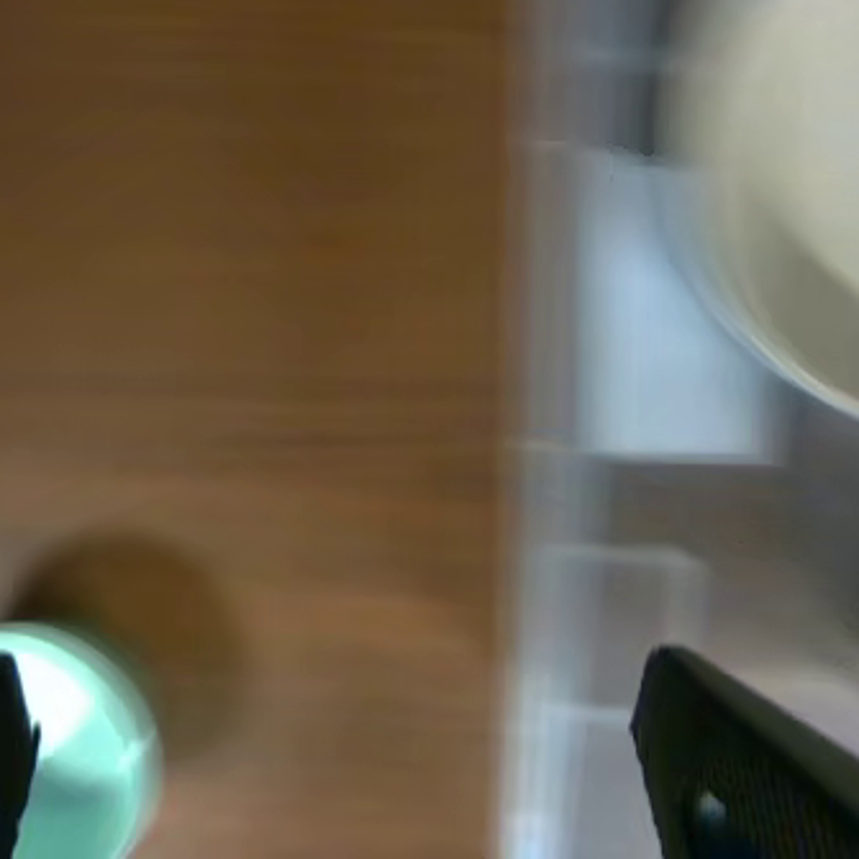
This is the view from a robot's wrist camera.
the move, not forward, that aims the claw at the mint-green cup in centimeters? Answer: Left 11.6 cm / down 26.5 cm.
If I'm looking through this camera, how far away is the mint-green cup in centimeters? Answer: ~38.6 cm.
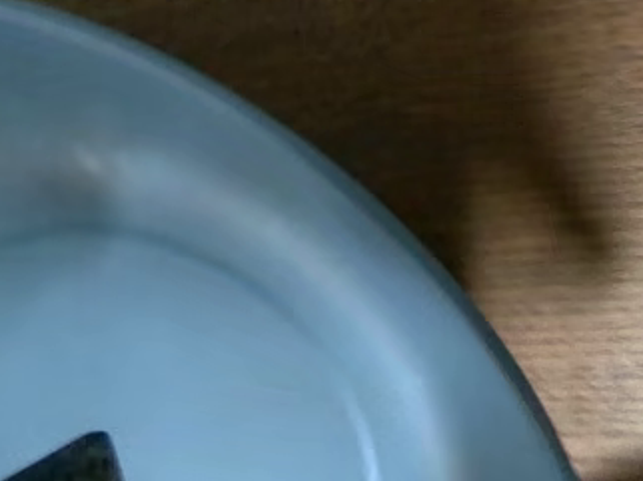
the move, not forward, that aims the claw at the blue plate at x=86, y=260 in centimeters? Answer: Left 6.9 cm / up 0.9 cm.
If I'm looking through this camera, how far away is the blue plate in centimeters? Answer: ~13.6 cm.
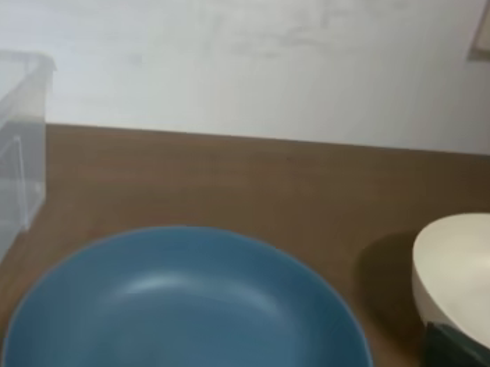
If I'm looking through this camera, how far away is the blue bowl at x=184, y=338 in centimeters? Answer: ~31.4 cm.
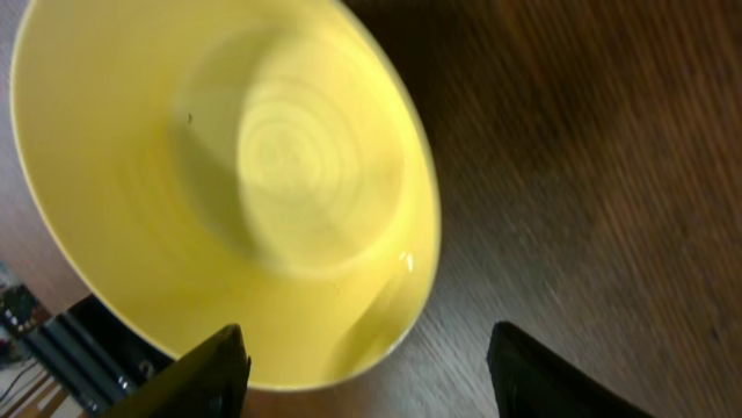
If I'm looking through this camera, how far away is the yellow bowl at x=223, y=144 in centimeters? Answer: ~14.0 cm.
